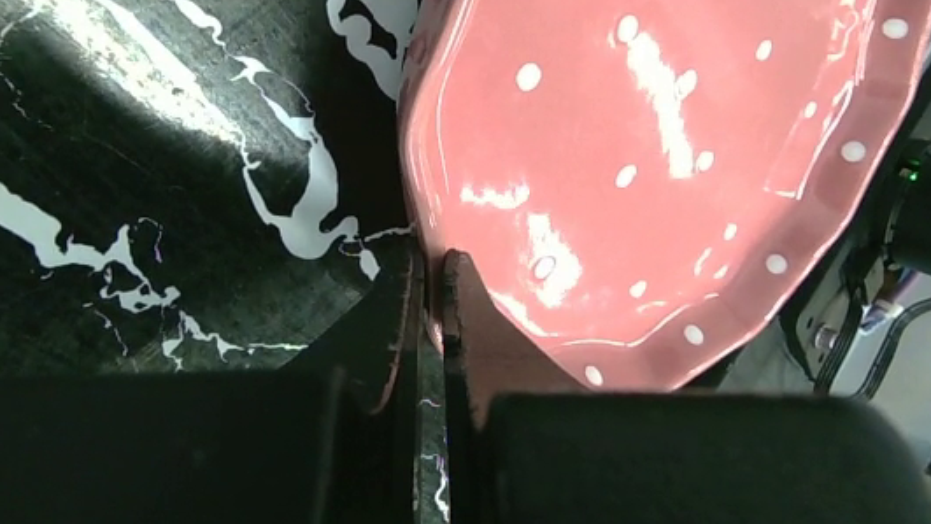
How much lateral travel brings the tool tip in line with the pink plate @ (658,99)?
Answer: 6.0 centimetres right
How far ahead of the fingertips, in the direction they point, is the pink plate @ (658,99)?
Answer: Approx. 5.8 centimetres
